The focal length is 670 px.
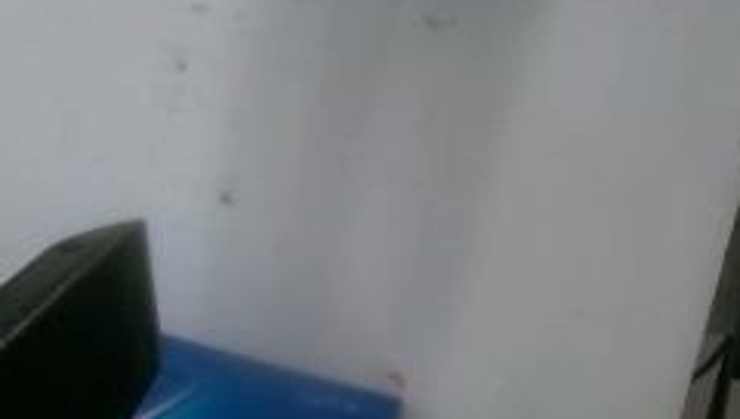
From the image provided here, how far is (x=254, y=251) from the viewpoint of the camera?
1.217ft

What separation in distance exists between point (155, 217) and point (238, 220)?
50 mm

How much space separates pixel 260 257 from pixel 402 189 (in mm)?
88

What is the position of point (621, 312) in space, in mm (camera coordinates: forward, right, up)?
(336, 127, -52)

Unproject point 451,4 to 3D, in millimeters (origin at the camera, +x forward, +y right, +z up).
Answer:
(338, 41, 102)

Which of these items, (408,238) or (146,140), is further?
(146,140)

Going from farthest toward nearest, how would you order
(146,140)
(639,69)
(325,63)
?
1. (146,140)
2. (325,63)
3. (639,69)

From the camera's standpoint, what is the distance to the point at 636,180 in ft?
1.077

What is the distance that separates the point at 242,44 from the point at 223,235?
0.104 meters

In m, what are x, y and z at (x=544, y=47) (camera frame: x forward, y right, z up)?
(0.331, 0.086, 0.079)

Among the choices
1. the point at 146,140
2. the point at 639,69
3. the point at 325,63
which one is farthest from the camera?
the point at 146,140

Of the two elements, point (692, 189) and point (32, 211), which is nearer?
point (692, 189)

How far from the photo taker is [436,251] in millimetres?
351

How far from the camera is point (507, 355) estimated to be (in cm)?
34.9

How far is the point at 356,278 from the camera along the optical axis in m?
0.361

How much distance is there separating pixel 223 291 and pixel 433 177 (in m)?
0.134

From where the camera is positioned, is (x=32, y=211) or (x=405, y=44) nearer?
(x=405, y=44)

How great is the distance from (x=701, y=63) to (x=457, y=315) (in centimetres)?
17.1

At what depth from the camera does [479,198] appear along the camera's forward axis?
344mm

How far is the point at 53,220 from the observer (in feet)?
1.294

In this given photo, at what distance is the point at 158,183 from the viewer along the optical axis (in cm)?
37.9

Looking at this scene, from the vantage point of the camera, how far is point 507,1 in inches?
13.08

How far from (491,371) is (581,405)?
1.93 inches
